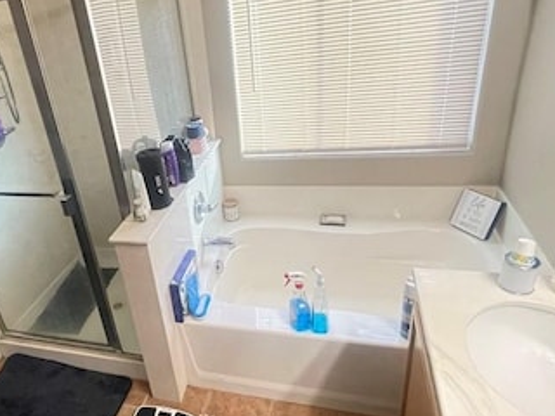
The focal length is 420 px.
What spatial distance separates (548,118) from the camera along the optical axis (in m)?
1.92

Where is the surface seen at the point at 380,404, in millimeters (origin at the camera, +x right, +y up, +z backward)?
(398, -820, -1888)

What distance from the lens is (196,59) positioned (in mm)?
2192

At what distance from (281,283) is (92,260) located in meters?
1.11

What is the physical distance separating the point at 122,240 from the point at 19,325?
1185mm

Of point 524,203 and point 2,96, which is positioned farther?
point 524,203

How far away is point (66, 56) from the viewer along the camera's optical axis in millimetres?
1398

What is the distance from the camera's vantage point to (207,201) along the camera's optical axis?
2.21 meters

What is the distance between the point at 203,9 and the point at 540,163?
1.63 m

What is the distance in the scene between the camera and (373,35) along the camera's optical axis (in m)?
2.16

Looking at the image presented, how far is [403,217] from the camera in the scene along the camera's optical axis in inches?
101

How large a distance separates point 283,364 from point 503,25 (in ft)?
5.76

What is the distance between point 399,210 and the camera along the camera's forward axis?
255 centimetres

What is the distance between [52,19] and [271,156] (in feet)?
4.55

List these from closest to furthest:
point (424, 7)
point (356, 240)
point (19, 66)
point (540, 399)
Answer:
point (540, 399), point (19, 66), point (424, 7), point (356, 240)

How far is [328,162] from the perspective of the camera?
97.3 inches

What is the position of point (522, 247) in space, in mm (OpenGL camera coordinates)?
(624, -105, -1297)

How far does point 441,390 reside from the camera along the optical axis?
1016 millimetres

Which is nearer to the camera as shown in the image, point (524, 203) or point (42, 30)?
point (42, 30)

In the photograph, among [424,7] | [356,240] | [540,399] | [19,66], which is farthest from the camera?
[356,240]

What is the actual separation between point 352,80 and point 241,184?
824 millimetres

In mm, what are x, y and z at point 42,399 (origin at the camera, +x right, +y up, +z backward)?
(-1145, -937, -1849)

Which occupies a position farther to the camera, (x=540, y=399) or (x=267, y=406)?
(x=267, y=406)
